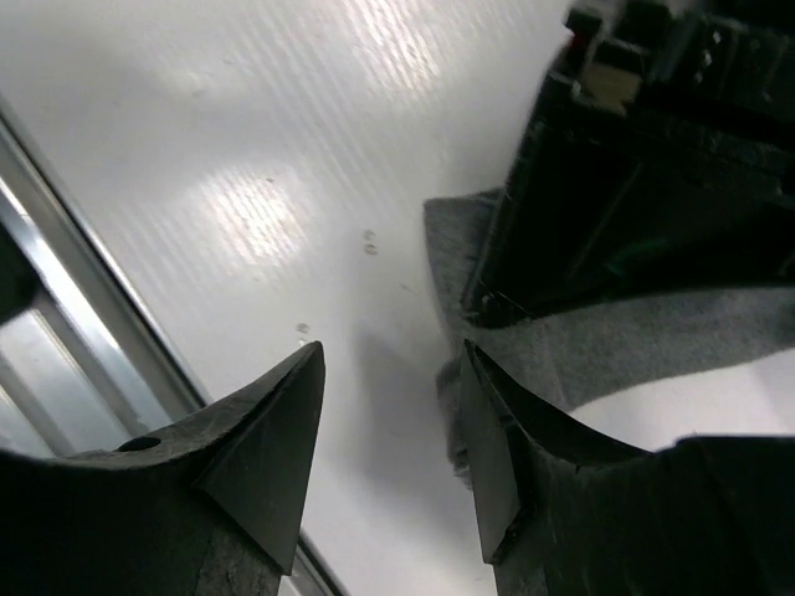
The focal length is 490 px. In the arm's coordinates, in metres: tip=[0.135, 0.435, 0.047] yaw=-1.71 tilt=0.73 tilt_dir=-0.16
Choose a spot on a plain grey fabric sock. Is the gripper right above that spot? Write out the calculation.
Plain grey fabric sock: at (575, 356)
Where the gripper would land: (392, 331)
Gap right in the picture ~ 0.071 m
Gap up in the picture ~ -0.010 m
Picture right, in the arm's axes = (cos(yaw), sin(yaw)) = (cos(-1.71), sin(-1.71)) = (-0.139, -0.990)
Picture up, in the arm's axes = (-sin(yaw), cos(yaw)) = (0.990, -0.139)
Move = gap right * picture right + gap up * picture up = 0.071 * (-0.139, -0.990) + (-0.010) * (0.990, -0.139) = (-0.020, -0.069) m
Target = tip + move = (0.135, 0.435) + (-0.020, -0.069) = (0.115, 0.366) m
Distance to move = sqrt((-0.020)**2 + (-0.069)**2) = 0.072 m
Lined up (within 0.02 m)? 0.072 >= 0.02, so no
